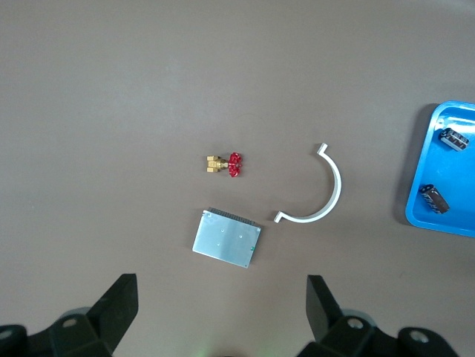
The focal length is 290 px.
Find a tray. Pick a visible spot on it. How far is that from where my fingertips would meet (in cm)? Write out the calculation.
Where the fingertips would meet: at (221, 290), depth ≈ 16.4 cm
Tray: at (446, 167), depth ≈ 60.8 cm
Ahead = object depth - fingertip depth = 60.8 - 16.4 = 44.4 cm
Right of the fingertips ≈ 45.1 cm
Down from the fingertips ≈ -9.2 cm
Straight-line distance = √(ahead² + right² + down²) = √(44.4² + 45.1² + (-9.2)²) = 64.0 cm
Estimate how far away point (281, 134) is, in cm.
62.2
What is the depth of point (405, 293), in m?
0.659
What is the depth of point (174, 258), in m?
0.683
